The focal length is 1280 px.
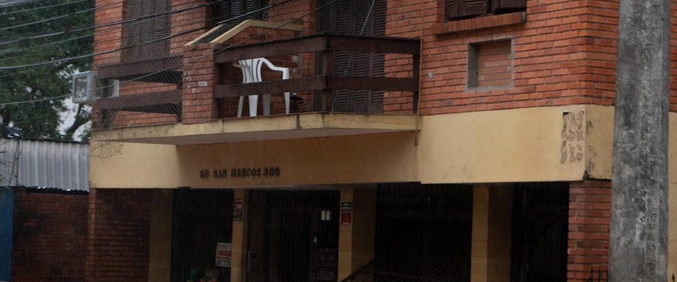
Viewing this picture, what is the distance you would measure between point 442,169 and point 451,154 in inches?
9.7

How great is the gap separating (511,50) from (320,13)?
438 centimetres

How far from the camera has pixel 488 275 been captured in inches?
649

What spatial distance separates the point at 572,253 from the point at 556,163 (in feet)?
3.40

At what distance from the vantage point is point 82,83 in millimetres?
22938

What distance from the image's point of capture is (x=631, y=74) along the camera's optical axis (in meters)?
9.32

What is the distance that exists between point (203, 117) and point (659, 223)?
9.85 metres

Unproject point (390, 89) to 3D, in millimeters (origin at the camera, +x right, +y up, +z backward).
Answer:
(648, 651, -16071)

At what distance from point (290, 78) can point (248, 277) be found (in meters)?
4.98

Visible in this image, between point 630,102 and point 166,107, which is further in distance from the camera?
point 166,107

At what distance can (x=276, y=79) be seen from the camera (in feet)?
60.5

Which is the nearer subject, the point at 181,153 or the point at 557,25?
the point at 557,25

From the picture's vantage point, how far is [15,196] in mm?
23800

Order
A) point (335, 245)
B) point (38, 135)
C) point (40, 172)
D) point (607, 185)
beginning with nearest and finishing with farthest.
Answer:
point (607, 185), point (335, 245), point (40, 172), point (38, 135)

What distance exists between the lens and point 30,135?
38755 millimetres

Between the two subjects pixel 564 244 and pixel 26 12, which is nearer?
pixel 564 244

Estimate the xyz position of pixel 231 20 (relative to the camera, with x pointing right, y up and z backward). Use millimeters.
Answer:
(-1620, 1822, -19421)

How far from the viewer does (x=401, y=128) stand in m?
16.3

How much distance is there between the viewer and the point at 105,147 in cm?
2261

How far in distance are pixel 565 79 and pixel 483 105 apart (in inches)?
51.9

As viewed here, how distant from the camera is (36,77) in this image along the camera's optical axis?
35993 millimetres

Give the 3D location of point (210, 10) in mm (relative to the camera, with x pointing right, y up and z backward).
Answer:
(-2047, 2082, -20503)

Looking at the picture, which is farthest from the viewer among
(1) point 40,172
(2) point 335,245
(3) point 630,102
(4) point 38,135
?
(4) point 38,135
